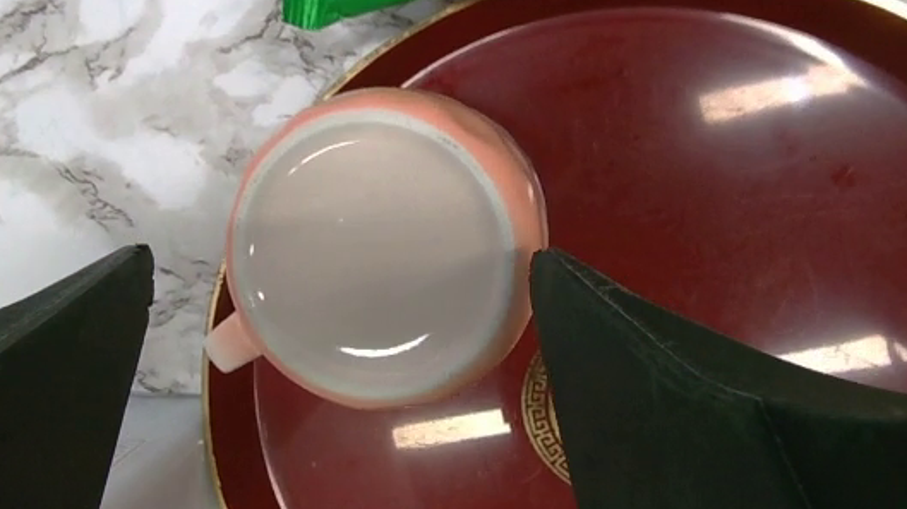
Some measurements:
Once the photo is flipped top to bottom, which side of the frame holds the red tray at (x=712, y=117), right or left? Right.
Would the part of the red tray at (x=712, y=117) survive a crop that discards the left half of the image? Yes.
